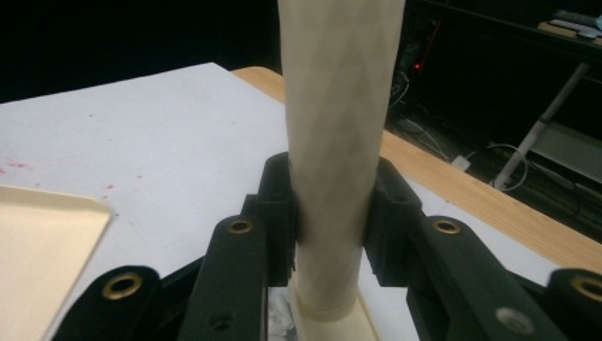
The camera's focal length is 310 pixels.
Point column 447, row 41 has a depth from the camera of 159.1 centimeters.
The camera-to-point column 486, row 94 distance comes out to 145.7 centimeters.
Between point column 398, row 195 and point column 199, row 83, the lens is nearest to point column 398, row 195.
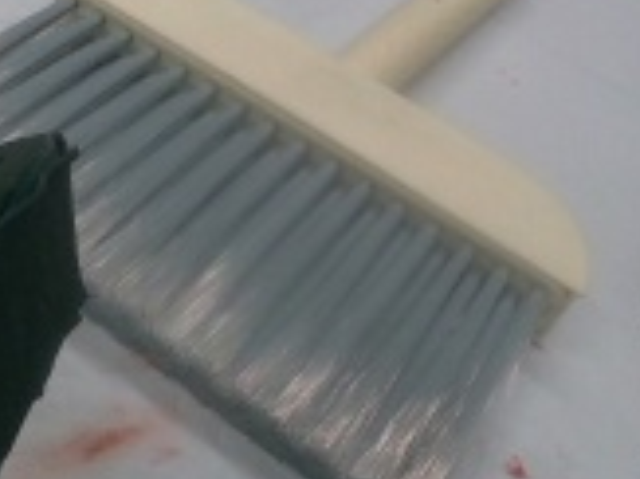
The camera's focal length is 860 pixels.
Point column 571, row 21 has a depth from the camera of 33.6 centimeters.
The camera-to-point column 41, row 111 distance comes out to 20.1 centimeters.
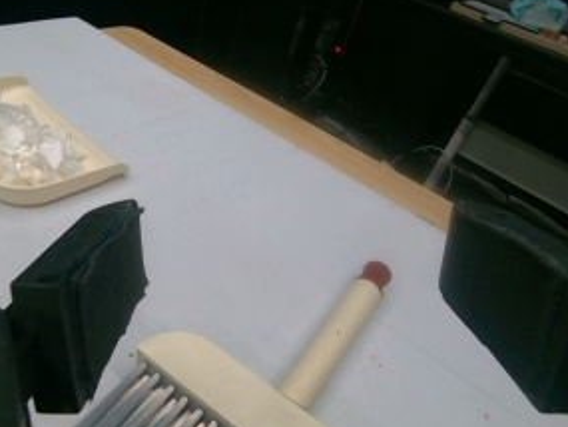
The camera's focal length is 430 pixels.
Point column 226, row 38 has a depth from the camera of 149.9 centimeters.
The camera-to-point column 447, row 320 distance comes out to 33.6 centimeters.
